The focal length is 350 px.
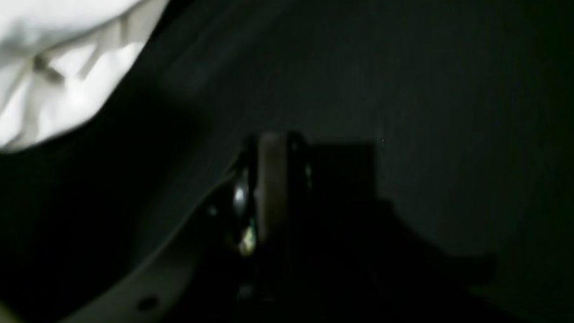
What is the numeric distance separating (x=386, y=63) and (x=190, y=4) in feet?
0.451

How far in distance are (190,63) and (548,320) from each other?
0.255m

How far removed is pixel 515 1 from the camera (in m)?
0.230

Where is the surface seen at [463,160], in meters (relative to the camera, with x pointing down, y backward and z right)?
(-0.001, -0.206, 0.104)

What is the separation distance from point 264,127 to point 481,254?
0.144m

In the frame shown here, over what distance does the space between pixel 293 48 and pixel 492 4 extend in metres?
0.134

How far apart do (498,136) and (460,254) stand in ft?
0.246

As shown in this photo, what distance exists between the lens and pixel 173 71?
8.91 inches

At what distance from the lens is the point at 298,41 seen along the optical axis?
22.8cm

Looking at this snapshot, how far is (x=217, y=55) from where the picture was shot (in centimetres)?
22.8

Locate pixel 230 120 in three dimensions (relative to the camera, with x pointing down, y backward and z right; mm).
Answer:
(-25, -218, -35)

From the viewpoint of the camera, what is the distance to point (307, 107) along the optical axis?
0.716 feet

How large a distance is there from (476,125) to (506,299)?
99 mm

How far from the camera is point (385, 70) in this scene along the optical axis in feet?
0.729

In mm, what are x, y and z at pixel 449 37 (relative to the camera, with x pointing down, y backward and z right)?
(-80, -226, 105)

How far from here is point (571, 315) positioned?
185 mm

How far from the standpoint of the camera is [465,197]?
0.660 feet

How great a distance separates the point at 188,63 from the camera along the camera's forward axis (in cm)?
22.8
